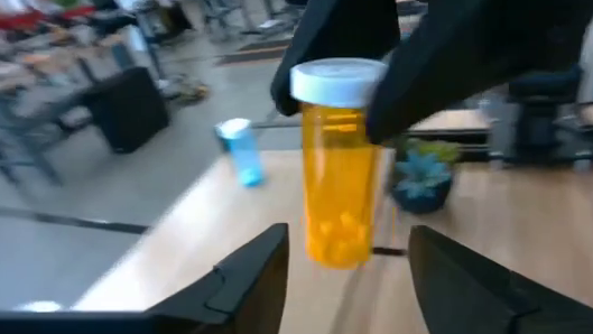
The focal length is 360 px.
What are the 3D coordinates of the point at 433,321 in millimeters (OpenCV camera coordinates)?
(34, 39, 87)

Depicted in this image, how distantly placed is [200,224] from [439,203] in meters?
0.30

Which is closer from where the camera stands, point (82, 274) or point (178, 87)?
point (82, 274)

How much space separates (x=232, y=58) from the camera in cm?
505.6

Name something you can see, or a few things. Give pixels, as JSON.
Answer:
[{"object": "orange bottle", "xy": [337, 165]}]

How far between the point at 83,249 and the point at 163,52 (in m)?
3.59

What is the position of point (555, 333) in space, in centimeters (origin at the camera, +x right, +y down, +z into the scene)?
(3.7, 2.4, 4.8)

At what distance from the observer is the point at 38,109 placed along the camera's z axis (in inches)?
124.41

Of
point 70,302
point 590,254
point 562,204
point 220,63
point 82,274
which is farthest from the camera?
point 220,63

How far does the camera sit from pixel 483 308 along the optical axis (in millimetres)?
66

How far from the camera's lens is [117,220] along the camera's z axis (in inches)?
92.30

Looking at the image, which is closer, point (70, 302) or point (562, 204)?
point (562, 204)

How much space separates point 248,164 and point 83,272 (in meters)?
1.99

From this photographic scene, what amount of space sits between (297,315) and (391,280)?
0.21 metres

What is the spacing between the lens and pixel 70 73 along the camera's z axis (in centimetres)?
365.8

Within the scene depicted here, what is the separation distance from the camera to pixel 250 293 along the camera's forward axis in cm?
6.5

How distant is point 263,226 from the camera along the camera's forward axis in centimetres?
30.2

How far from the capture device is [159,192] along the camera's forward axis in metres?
2.52
